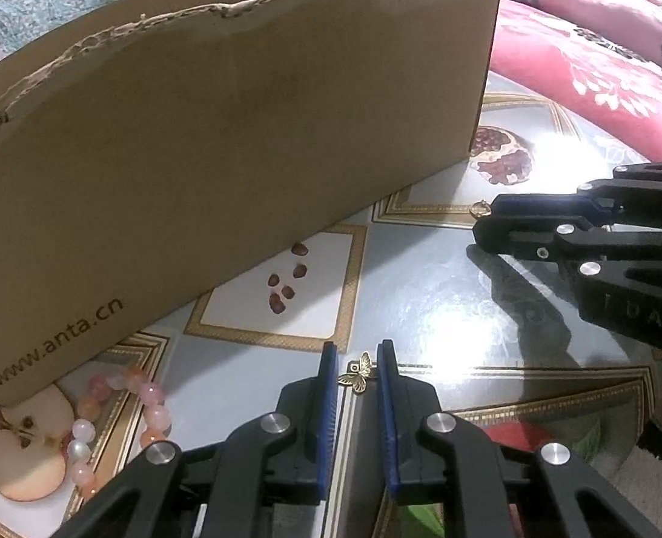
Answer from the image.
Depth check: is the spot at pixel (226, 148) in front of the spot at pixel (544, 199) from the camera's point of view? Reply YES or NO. YES
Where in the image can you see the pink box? no pink box visible
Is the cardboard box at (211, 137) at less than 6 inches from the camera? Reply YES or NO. YES
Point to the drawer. not in frame
